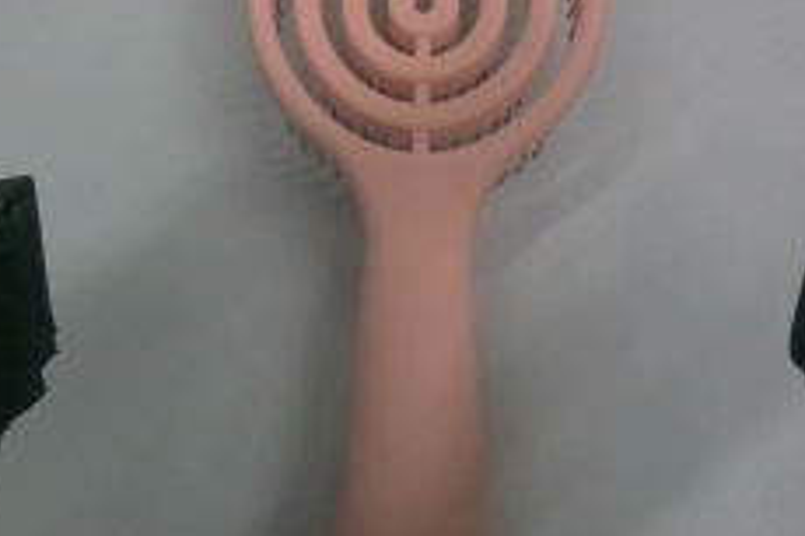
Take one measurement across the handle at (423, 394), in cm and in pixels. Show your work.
Physical span ~ 2.2 cm
Edges: (351, 394), (477, 394)
Span in pixels = 477 - 351 = 126 px
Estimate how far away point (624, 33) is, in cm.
18.6
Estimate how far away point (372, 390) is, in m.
0.13
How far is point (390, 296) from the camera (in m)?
0.14
